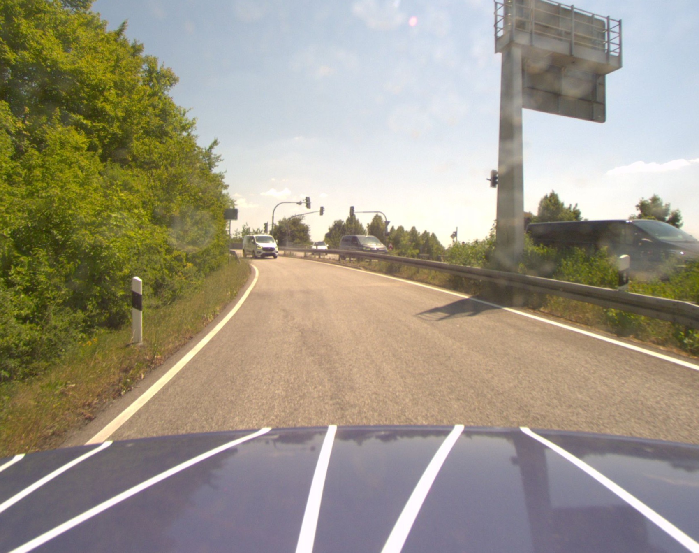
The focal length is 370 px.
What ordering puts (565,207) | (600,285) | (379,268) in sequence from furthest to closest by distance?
1. (565,207)
2. (379,268)
3. (600,285)

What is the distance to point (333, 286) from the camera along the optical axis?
12815 mm

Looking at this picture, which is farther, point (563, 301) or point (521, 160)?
point (521, 160)

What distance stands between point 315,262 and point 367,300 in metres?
15.5

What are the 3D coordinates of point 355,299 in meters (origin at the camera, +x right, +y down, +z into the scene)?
(0.15, 0.58, 10.22)

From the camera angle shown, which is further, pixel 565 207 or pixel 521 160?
pixel 565 207

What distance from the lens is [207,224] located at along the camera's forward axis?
11.2m

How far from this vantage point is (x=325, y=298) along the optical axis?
33.8 feet

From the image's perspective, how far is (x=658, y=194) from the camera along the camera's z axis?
39.9 metres

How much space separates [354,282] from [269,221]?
1138 inches

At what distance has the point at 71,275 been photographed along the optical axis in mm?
5842

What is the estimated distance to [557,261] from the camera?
9232mm

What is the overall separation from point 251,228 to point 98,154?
58977mm

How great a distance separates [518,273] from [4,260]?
10.5 metres

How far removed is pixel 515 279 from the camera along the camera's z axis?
1016 centimetres

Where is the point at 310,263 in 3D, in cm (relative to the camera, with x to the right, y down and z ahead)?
(-263, -94, 2480)

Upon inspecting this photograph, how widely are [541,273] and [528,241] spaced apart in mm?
1715

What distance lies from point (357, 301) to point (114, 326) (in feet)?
18.0

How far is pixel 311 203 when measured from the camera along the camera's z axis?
41.7 metres

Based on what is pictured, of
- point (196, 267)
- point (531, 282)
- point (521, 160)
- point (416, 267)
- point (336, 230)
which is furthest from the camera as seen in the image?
point (336, 230)

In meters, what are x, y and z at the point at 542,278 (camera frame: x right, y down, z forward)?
(4.70, 0.02, 9.43)

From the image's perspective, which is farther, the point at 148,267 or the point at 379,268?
the point at 379,268

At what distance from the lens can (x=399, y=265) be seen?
49.4 ft
